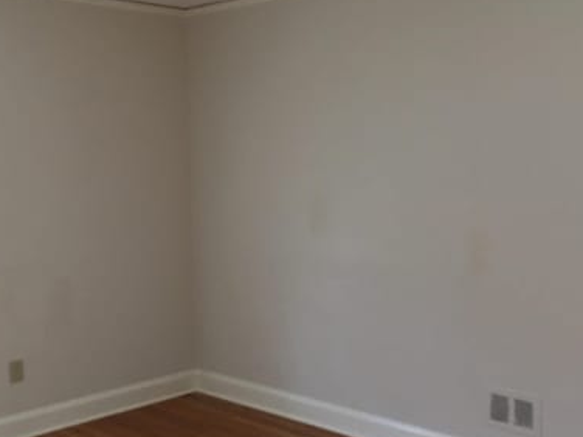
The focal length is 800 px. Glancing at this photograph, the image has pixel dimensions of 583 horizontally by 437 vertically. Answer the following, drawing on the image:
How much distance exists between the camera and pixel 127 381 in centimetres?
457

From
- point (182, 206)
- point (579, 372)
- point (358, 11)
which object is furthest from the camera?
point (182, 206)

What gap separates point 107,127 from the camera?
14.5ft

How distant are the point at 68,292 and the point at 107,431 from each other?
77cm

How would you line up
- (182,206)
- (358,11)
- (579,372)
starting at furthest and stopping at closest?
1. (182,206)
2. (358,11)
3. (579,372)

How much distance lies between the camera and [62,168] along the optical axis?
4.22 meters

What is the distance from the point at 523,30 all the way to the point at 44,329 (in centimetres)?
278

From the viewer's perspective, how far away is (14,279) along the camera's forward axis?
4.05 meters

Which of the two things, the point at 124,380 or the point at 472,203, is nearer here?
the point at 472,203

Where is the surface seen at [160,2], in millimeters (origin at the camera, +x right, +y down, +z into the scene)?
(-736, -1215, 4480)

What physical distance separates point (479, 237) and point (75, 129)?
219 cm

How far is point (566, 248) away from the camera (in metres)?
3.27

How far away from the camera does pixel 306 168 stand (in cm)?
421

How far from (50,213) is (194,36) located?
137 cm

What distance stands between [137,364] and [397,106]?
214 cm

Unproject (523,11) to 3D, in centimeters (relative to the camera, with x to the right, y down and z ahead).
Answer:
(96, -86, 333)

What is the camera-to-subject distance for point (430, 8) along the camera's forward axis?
11.9ft

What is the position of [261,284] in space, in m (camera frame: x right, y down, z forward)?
(-0.17, 0.37, 4.50)

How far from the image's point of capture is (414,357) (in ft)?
12.5

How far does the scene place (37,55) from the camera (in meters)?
4.08

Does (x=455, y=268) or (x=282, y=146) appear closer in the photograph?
(x=455, y=268)

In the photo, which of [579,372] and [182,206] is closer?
[579,372]

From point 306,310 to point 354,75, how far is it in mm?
1265
